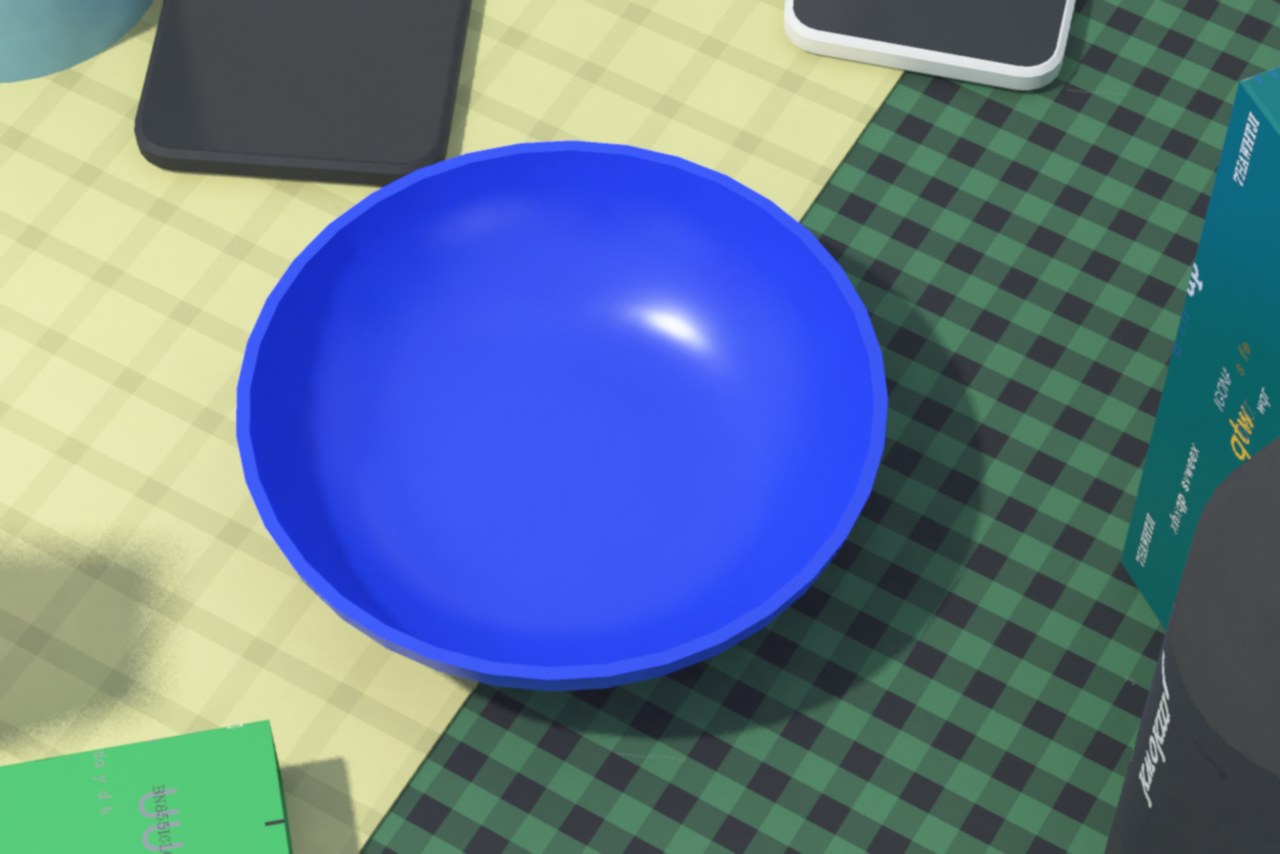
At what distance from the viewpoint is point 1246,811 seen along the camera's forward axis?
0.542m

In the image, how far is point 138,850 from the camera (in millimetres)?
617

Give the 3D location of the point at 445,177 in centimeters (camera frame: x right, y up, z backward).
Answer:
(-4.5, 5.8, -70.0)

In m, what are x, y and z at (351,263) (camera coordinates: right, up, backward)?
(-0.067, 0.038, -0.697)

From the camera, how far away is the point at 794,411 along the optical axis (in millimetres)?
691

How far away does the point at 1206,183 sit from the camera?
2.446 feet

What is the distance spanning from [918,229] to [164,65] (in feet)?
0.632

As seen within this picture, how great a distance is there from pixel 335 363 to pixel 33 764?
0.122 m

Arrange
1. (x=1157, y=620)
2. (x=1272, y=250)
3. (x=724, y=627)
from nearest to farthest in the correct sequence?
(x=1272, y=250) → (x=724, y=627) → (x=1157, y=620)

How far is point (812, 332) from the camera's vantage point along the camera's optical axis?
2.268 feet

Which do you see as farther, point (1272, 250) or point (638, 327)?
point (638, 327)

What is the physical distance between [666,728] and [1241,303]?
165 mm

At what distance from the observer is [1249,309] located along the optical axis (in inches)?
22.65

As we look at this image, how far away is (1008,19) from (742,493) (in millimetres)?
156

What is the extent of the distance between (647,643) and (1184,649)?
158 millimetres

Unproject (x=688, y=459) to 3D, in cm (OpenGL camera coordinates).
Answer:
(1.1, -0.7, -69.5)

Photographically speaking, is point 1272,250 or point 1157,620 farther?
point 1157,620

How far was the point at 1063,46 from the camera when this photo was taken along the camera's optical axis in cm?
76.0

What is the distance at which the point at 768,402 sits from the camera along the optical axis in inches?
27.41

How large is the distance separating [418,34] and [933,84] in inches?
5.15

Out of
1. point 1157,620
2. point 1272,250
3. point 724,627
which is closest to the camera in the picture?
point 1272,250

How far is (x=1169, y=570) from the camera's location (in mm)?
659

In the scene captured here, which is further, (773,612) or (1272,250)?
(773,612)
